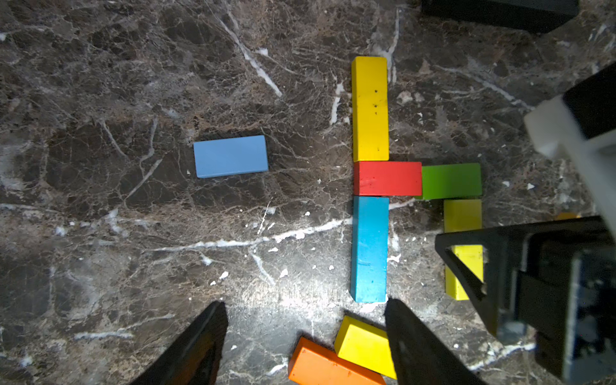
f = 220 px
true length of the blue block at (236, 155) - 6.0 centimeters
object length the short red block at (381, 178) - 6.3 centimeters
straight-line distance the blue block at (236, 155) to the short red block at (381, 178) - 13.1 centimeters
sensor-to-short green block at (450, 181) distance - 20.2 centimeters
